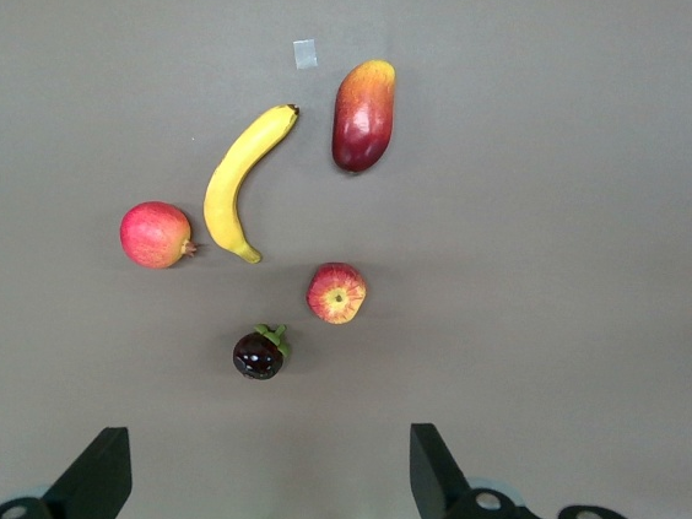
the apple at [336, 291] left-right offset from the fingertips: right by 47 mm
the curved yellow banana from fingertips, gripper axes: left by 24 mm, up by 175 mm, forward by 378 mm
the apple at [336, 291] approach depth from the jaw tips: 374 mm
